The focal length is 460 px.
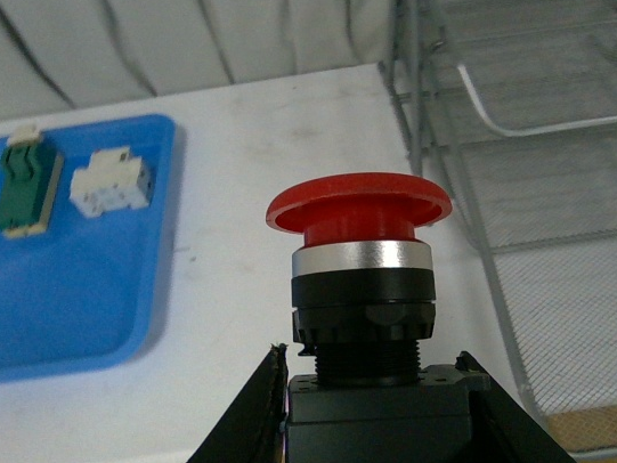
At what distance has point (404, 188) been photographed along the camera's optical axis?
0.259ft

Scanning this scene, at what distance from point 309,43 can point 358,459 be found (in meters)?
0.584

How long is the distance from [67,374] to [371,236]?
0.415 meters

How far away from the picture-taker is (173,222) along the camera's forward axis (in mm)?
501

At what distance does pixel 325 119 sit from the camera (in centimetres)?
57.9

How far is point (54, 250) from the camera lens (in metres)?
0.498

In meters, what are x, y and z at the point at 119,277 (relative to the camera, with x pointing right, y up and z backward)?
(-0.192, -0.047, -0.464)

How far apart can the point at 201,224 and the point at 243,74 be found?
0.783ft

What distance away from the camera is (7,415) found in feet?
1.274

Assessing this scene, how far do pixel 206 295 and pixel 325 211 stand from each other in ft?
1.236

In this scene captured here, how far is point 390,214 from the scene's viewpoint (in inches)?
3.24

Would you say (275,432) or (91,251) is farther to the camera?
(91,251)

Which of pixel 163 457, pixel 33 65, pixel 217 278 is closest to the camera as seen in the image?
pixel 163 457

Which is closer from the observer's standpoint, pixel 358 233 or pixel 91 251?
pixel 358 233

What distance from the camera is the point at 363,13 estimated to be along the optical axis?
55.6 centimetres

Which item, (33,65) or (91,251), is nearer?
(91,251)

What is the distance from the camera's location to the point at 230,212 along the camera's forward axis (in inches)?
19.70

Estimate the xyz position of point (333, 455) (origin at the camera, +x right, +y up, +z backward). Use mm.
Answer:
(4, -37, -73)

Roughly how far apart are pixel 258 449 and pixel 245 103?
0.592m

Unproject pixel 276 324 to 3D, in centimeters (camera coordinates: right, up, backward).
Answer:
(-2.9, -8.5, -41.2)

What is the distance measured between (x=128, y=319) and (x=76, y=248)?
121mm

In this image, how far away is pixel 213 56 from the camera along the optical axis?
1.939 feet

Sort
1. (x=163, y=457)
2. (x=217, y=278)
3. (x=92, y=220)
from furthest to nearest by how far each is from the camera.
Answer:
(x=92, y=220)
(x=217, y=278)
(x=163, y=457)
